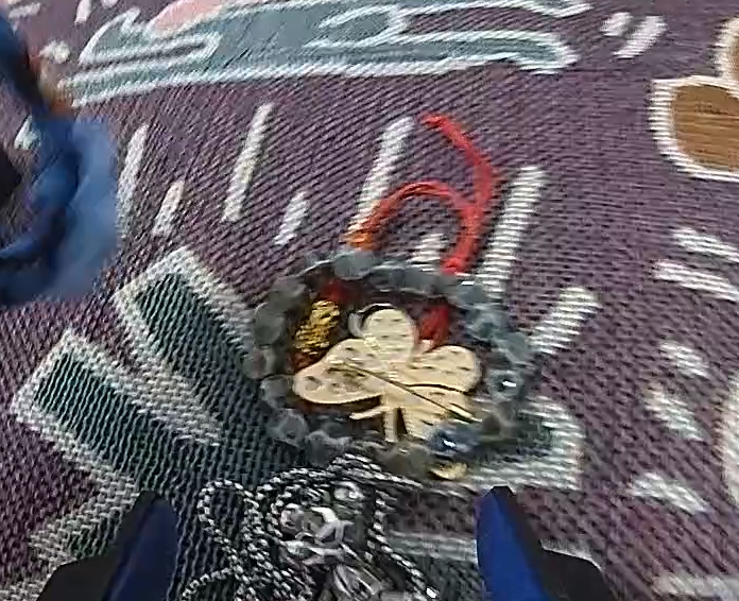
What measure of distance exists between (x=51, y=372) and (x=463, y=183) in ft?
0.432

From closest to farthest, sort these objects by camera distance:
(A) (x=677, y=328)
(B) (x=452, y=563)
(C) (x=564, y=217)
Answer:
1. (B) (x=452, y=563)
2. (A) (x=677, y=328)
3. (C) (x=564, y=217)

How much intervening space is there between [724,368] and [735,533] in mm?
41

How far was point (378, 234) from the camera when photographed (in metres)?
0.182

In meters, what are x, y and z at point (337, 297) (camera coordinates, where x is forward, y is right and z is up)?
(0.164, -0.008, 0.001)

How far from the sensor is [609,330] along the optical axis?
6.07 inches

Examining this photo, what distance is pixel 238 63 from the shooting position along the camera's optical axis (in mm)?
242

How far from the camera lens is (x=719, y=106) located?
0.193m

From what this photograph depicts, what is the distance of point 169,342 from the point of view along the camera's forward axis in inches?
6.72

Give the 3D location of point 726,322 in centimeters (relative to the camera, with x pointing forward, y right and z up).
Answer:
(15.0, 9.2, -0.4)

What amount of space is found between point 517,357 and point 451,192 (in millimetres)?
58

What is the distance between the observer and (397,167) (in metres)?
0.196

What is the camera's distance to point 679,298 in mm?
156

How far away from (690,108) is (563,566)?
0.544 ft

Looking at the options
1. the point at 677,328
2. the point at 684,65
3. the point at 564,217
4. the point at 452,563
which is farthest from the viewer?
the point at 684,65

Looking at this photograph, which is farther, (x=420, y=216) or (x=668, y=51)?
(x=668, y=51)

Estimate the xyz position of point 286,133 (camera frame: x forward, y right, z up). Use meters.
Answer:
(0.212, -0.027, 0.056)

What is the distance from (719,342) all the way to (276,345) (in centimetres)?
11.1

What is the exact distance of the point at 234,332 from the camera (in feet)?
0.556

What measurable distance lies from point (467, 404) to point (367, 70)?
134mm

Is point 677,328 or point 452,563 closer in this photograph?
point 452,563

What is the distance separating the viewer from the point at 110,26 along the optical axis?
285 millimetres

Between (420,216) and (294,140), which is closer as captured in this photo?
(420,216)
